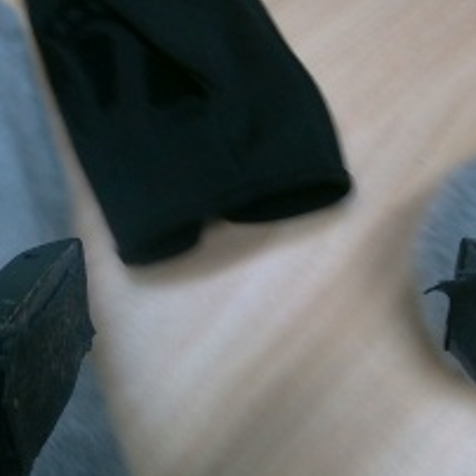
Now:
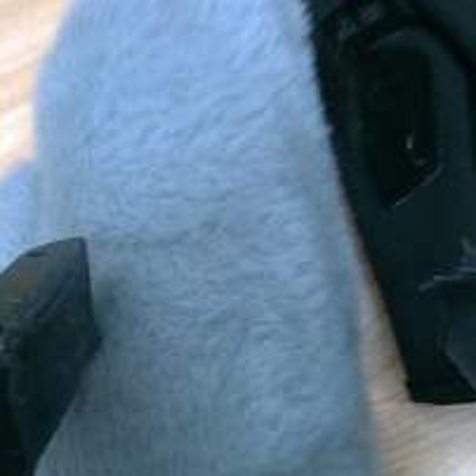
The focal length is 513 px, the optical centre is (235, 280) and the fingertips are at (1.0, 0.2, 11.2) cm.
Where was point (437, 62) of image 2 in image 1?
[121, 40]
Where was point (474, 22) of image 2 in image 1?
[147, 12]
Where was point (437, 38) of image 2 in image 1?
[122, 26]
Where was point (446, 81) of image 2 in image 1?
[128, 51]
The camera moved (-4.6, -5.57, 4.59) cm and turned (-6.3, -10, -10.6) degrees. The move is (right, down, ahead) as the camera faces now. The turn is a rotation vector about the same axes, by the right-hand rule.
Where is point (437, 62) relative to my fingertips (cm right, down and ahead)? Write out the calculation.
Same point in image 1: (121, 40)
Lens distortion: small
With the camera's turn undone = (121, 40) rotated by (6.3, 10, 10.6) degrees = (261, -38)
Parallax in x = 261 - 437 = -176 px
Pixels from centre = 261 - 235 = 26 px
Depth = (focal length · move right - pixels from centre · move ahead) / parallax = (513 · (-4.6) - 26 · 4.59) / (-176) = (-2359.8 - 119.34) / (-176) = -2479.14 / (-176) = 14.1 cm
Right of the camera = (x - centre x) · depth / focal length = (437 - 235) · 14.1 / 513 = 5.6 cm
Down from the camera = (y - centre y) · depth / focal length = (62 - 280) · 14.1 / 513 = -6.0 cm
Offset = (right, down, depth) - fingertips = (5.6, -6.0, 14.1) - (1.0, 0.2, 11.2) = (4.6, -6.2, 2.9) cm
Between the fingers? no
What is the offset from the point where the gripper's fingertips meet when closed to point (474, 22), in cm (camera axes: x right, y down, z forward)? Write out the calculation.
Same point in image 1: (147, 12)
Lens distortion: small
With the camera's turn undone = (147, 12) rotated by (6.3, 10, 10.6) degrees = (293, -66)
Parallax in x = 293 - 474 = -181 px
Pixels from centre = 293 - 235 = 58 px
Depth = (focal length · move right - pixels from centre · move ahead) / parallax = (513 · (-4.6) - 58 · 4.59) / (-181) = (-2359.8 - 266.22) / (-181) = -2626.02 / (-181) = 14.5 cm
Right of the camera = (x - centre x) · depth / focal length = (474 - 235) · 14.5 / 513 = 6.8 cm
Down from the camera = (y - centre y) · depth / focal length = (22 - 280) · 14.5 / 513 = -7.3 cm
Offset = (right, down, depth) - fingertips = (6.8, -7.3, 14.5) - (1.0, 0.2, 11.2) = (5.8, -7.5, 3.3) cm
Between the fingers? no
